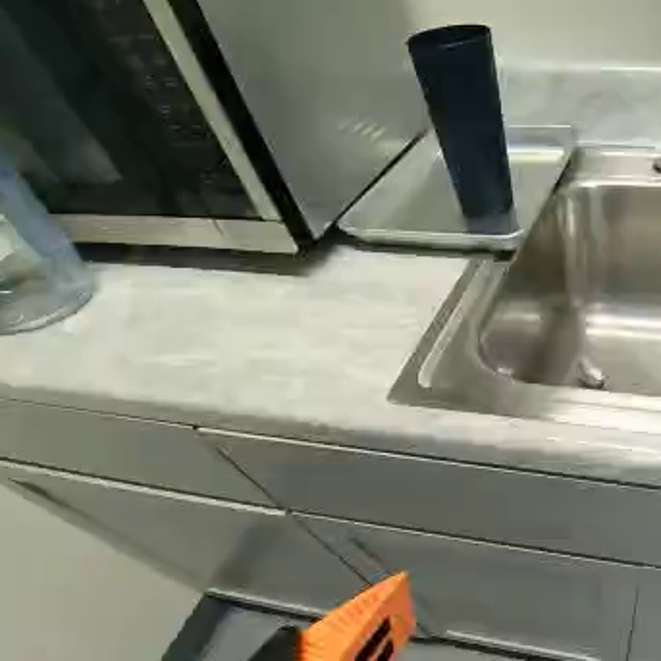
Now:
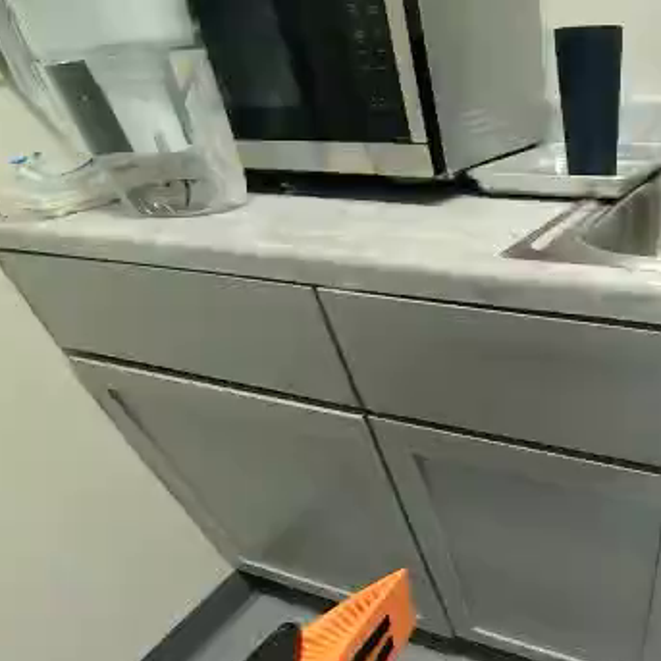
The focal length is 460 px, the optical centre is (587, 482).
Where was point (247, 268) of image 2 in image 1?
[118, 409]
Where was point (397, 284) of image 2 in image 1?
[283, 429]
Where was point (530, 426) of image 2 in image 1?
[455, 523]
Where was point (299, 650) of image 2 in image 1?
on the gripper
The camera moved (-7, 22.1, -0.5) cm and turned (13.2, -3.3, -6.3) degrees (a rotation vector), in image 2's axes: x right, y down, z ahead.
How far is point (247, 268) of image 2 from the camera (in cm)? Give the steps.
Same point in image 1: (118, 409)
Lens distortion: too large to triangulate
Depth ≈ 50.6 cm
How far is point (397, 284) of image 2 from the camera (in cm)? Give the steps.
Same point in image 1: (283, 429)
Lens distortion: small
Without the rotation = (283, 429) rotated by (-13.2, 3.3, 6.3) degrees = (323, 505)
Shift in y = 505 - 284 = 221 px
Pixels from centre = 505 - 482 = 23 px
Depth = (focal length * move down - pixels from centre * move ahead) / shift = (460 * 22.1 - 23 * (-0.5)) / 221 = (10166 - (-11.5)) / 221 = 10177.5 / 221 = 46.1 cm
